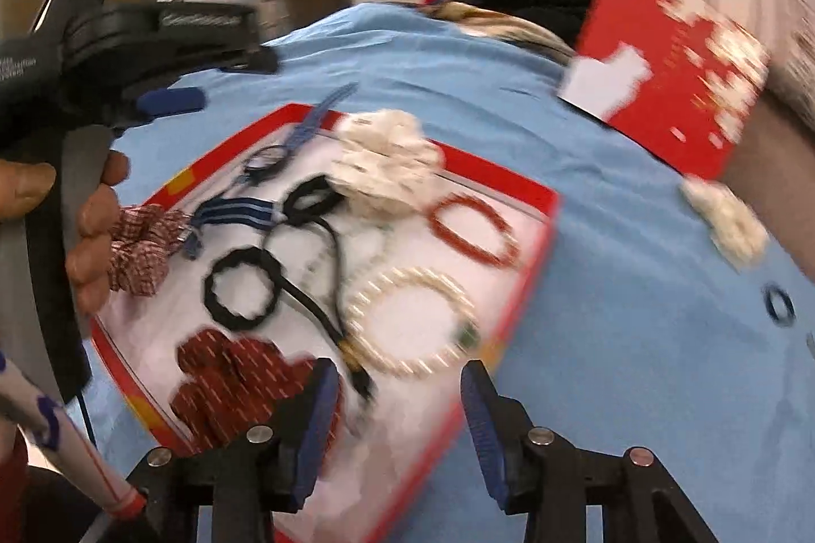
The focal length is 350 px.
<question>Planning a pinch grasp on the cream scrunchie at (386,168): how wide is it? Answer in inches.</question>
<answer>around 2.7 in</answer>
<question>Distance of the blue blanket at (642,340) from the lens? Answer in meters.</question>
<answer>around 0.191 m</answer>
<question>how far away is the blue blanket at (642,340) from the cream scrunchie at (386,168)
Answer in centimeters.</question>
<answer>around 20.9 cm</answer>
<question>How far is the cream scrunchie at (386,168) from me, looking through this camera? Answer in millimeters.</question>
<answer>around 221 mm</answer>
